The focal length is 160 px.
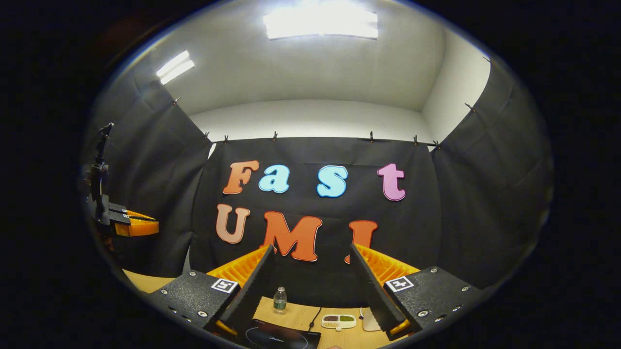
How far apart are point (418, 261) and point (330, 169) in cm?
78.0

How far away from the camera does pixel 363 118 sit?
1904mm

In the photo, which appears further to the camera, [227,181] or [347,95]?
[347,95]

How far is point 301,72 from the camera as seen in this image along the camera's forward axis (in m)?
1.655

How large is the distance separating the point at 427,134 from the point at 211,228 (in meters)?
2.731

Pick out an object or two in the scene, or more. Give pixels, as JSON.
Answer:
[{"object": "cooktop", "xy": [278, 337]}, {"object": "small bottle", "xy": [280, 298]}, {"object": "dish", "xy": [339, 321]}]

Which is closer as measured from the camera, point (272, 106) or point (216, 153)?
point (216, 153)

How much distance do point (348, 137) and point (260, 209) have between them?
0.765m

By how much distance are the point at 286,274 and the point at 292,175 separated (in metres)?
0.650

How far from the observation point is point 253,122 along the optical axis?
2.122 m

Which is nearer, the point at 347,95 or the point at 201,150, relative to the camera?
the point at 201,150

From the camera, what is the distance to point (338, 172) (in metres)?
0.889

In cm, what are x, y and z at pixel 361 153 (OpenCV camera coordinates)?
(33.2, -25.6, 92.1)

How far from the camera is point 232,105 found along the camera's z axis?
2.321m

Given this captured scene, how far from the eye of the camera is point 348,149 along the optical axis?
95.1 cm

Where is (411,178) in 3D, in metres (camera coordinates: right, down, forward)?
(0.614, -0.077, 0.806)

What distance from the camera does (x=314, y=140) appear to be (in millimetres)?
1032

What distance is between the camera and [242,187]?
39.33 inches
